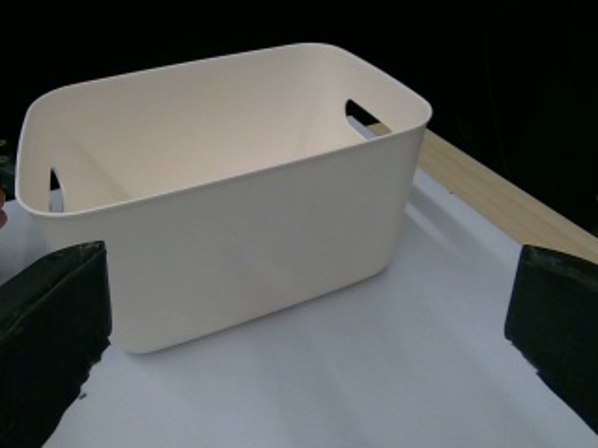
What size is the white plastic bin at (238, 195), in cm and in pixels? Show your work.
Actual size ≈ 22.5 cm
Opposite edges: (44, 231), (415, 159)
Size in the image = √((415 - 44)² + (231 - 159)²) = 378 px
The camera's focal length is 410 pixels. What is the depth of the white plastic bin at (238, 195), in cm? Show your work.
Distance = focal length · actual size / size in the image = 410 · 22.5 / 378 = 24.4 cm
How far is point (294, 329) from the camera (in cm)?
31.5
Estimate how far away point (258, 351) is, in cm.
30.3
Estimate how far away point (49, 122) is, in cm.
31.3
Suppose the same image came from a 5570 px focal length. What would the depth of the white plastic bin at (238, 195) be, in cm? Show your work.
Distance = focal length · actual size / size in the image = 5570 · 22.5 / 378 = 331.5 cm
